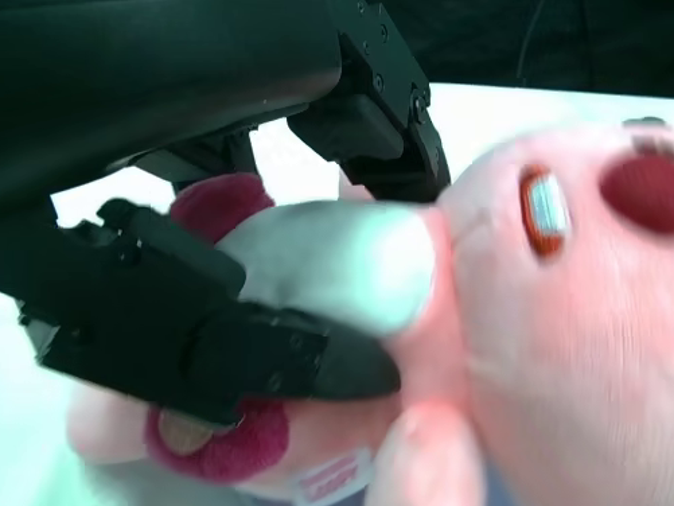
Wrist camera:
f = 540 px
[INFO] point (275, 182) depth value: 15 inches.
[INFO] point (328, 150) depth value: 6 inches.
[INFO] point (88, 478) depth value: 8 inches.
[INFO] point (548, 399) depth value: 4 inches.
